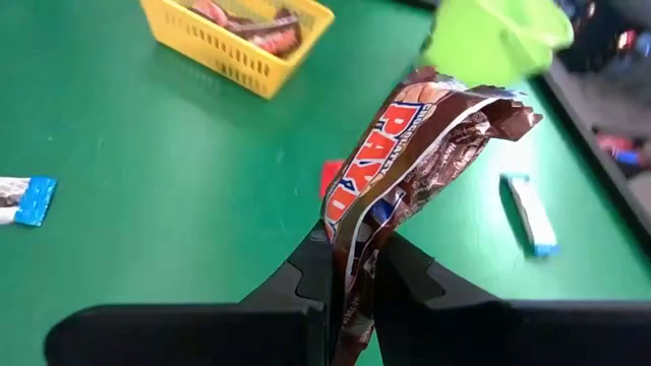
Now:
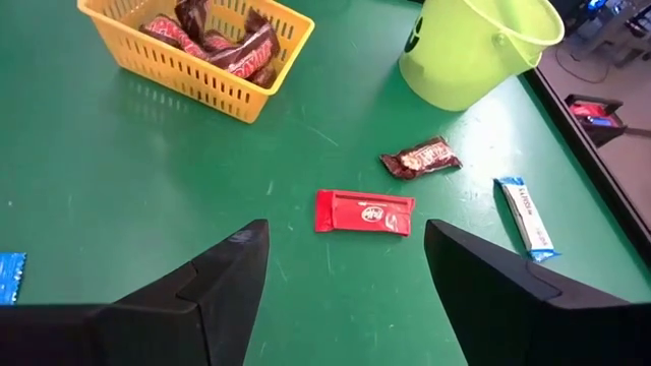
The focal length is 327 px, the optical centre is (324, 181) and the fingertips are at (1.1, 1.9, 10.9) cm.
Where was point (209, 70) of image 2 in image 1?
[233, 41]
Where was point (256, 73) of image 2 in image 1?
[278, 54]
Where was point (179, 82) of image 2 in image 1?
[207, 56]
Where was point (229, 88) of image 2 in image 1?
[251, 61]
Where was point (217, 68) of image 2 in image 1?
[240, 39]
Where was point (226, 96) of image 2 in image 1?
[247, 68]
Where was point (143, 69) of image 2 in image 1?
[178, 43]
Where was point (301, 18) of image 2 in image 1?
[321, 9]
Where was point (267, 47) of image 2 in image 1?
[290, 33]
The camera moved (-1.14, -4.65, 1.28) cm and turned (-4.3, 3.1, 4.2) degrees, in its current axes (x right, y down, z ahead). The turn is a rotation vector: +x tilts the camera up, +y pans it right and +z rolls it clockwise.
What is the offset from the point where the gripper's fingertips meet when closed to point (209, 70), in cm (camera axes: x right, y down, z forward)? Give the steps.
Match in image 1: (233, 41)
Lens distortion: small
Without the rotation = (233, 41) rotated by (4.3, -3.1, -4.2) degrees = (198, 16)
Parallax in y = 16 − 70 = -54 px
Pixels from centre = 16 − 181 = -165 px
Depth = (focal length × move down − pixels from centre × move ahead) ÷ parallax = (327 × (-4.65) − (-165) × 1.28) ÷ (-54) = (-1520.55 − (-211.2)) ÷ (-54) = -1309.35 ÷ (-54) = 24.2 cm
Right of the camera = (x − centre x) × depth ÷ focal length = (209 − 324) × 24.2 ÷ 327 = -8.5 cm
Down from the camera = (y − centre y) × depth ÷ focal length = (70 − 181) × 24.2 ÷ 327 = -8.2 cm
From the fingertips = (right, down, depth) − fingertips = (-8.5, -8.2, 24.2) − (1.1, 1.9, 10.9) = (-9.6, -10.1, 13.3) cm
Between the fingers? no
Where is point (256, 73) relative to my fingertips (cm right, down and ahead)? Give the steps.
Match in image 1: (278, 54)
Lens distortion: small
Without the rotation = (278, 54) rotated by (4.3, -3.1, -4.2) degrees = (247, 28)
Parallax in y = 28 − 73 = -45 px
Pixels from centre = 28 − 181 = -153 px
Depth = (focal length × move down − pixels from centre × move ahead) ÷ parallax = (327 × (-4.65) − (-153) × 1.28) ÷ (-45) = (-1520.55 − (-195.84)) ÷ (-45) = -1324.71 ÷ (-45) = 29.4 cm
Right of the camera = (x − centre x) × depth ÷ focal length = (256 − 324) × 29.4 ÷ 327 = -6.1 cm
Down from the camera = (y − centre y) × depth ÷ focal length = (73 − 181) × 29.4 ÷ 327 = -9.7 cm
From the fingertips = (right, down, depth) − fingertips = (-6.1, -9.7, 29.4) − (1.1, 1.9, 10.9) = (-7.2, -11.6, 18.5) cm
Between the fingers? no
